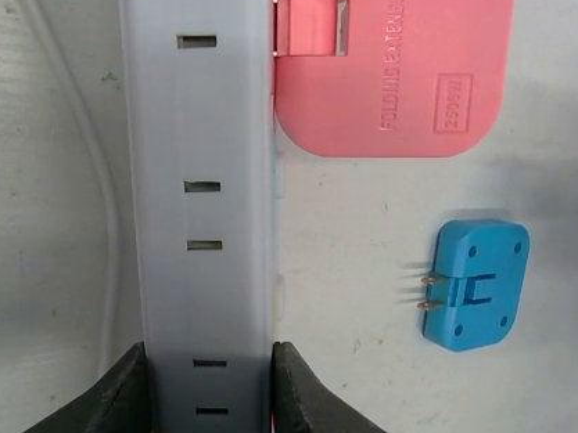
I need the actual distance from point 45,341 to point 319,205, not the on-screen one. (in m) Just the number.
0.116

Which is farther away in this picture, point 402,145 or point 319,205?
point 319,205

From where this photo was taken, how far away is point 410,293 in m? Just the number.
0.264

